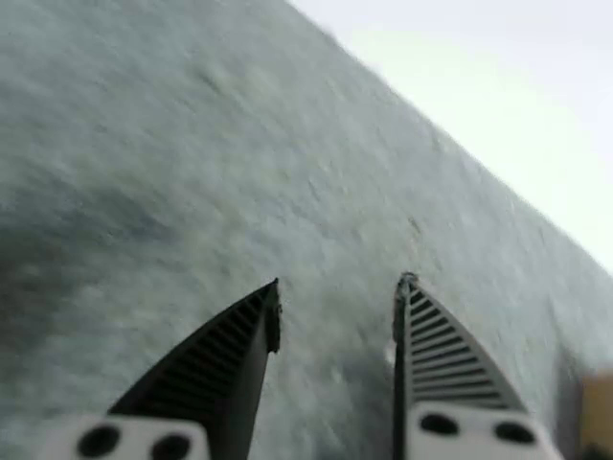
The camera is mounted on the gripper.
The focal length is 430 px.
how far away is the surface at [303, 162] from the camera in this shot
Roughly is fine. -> Approximately 289 mm
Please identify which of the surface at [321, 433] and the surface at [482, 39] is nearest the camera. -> The surface at [321, 433]
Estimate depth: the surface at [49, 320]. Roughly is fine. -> Approximately 162 mm
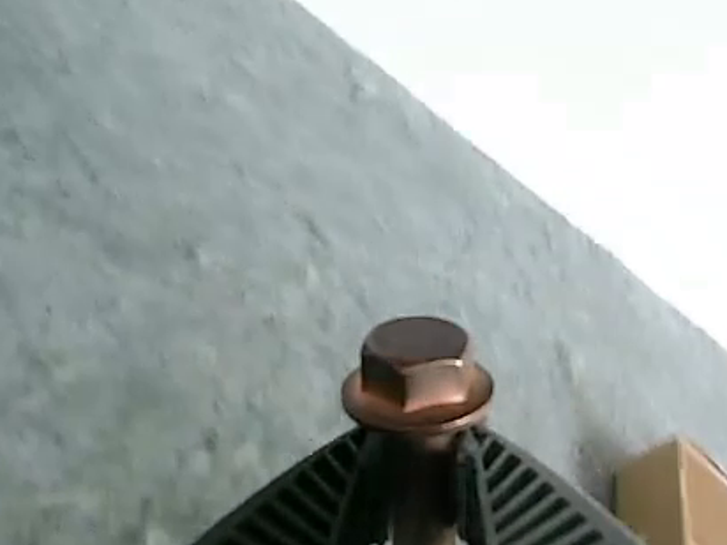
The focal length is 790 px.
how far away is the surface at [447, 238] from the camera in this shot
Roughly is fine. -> Approximately 435 mm
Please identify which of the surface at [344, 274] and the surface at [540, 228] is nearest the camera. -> The surface at [344, 274]
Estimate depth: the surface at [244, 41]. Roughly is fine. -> Approximately 400 mm
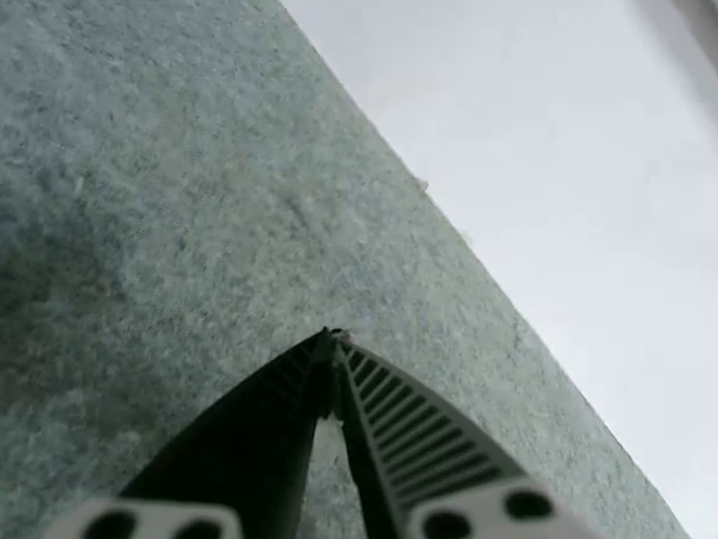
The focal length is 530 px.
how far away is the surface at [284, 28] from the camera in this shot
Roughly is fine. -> Approximately 390 mm
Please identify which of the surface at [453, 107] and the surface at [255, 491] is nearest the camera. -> The surface at [255, 491]
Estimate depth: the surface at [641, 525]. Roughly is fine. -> Approximately 446 mm
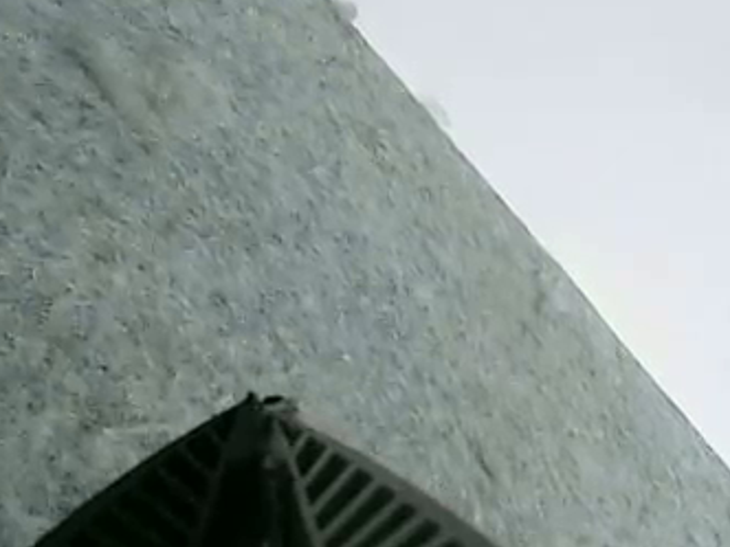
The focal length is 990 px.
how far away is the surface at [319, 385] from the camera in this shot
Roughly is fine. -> Approximately 290 mm
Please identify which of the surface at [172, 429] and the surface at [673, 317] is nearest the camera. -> The surface at [172, 429]
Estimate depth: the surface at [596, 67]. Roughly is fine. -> Approximately 426 mm
